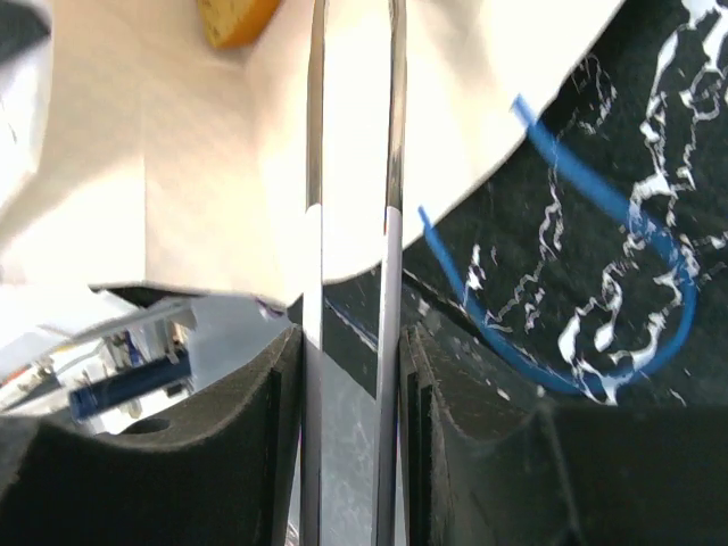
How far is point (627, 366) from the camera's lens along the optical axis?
219mm

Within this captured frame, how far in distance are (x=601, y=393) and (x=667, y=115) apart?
0.424 feet

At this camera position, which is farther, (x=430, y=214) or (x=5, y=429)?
(x=430, y=214)

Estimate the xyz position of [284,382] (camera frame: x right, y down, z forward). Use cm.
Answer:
(-1.8, 2.5, 11.3)

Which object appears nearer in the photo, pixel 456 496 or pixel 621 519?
pixel 621 519

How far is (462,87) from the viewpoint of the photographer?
0.798ft

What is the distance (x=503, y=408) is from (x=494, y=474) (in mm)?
36

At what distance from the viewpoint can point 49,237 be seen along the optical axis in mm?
239

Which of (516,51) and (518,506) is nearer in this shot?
(518,506)

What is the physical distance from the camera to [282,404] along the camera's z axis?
109mm

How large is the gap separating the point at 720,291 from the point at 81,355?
1.448 meters

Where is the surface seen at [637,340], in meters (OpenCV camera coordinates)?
(0.121, 0.030, 0.212)

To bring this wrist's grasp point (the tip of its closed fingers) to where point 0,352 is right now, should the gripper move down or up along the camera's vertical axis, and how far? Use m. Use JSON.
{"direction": "down", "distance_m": 0.041}

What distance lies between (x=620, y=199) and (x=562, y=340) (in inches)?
3.06

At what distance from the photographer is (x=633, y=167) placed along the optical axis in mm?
195

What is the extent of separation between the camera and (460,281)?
291 mm

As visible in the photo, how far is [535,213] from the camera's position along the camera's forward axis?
0.237m

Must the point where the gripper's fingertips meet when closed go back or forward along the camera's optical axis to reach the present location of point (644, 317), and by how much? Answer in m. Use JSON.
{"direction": "forward", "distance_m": 0.058}

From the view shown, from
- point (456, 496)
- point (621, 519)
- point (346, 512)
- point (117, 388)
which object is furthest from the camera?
point (117, 388)

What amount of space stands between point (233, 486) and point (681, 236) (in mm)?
188

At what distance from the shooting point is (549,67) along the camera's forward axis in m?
0.209

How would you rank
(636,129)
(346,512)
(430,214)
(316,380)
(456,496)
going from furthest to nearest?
(346,512)
(430,214)
(636,129)
(316,380)
(456,496)

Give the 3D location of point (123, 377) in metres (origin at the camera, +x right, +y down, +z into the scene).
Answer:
(-0.413, 0.179, 0.855)

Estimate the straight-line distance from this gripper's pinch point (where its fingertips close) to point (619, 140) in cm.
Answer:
13.7

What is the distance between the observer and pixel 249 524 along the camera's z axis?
0.081m

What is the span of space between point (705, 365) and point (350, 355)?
274 mm

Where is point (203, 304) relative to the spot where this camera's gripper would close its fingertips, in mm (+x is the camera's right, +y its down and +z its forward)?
(-234, 28, 586)
